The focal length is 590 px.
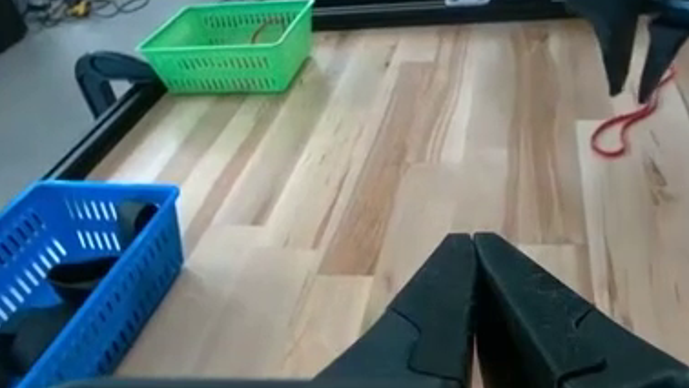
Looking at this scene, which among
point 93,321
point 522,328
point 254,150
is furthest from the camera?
point 254,150

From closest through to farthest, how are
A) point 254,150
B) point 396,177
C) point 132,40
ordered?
point 396,177
point 254,150
point 132,40

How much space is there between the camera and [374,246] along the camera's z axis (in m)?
0.394

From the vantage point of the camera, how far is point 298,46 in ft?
1.959

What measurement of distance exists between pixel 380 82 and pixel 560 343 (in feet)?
1.705

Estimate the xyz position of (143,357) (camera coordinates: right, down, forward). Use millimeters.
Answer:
(-114, 94, 362)

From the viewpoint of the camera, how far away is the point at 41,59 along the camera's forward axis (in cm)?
327.0

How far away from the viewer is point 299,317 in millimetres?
360

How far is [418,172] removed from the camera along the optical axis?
1.468ft

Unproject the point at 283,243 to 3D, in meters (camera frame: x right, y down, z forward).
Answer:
(-0.040, 0.033, 0.415)

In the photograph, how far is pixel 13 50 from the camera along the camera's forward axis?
3439 millimetres

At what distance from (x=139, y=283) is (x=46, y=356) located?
7.0cm

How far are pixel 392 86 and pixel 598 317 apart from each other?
50.2 centimetres

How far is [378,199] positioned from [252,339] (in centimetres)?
13.5

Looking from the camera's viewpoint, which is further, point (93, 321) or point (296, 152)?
point (296, 152)

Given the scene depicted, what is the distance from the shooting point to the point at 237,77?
22.97 inches

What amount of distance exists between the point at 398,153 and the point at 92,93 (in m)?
0.364

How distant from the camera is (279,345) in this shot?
34.8 centimetres

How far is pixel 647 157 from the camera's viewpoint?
0.405 meters

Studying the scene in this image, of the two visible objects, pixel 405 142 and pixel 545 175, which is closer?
pixel 545 175

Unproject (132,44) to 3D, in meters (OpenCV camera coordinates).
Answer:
(-1.095, -0.785, 3.203)

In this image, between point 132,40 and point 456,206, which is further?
point 132,40
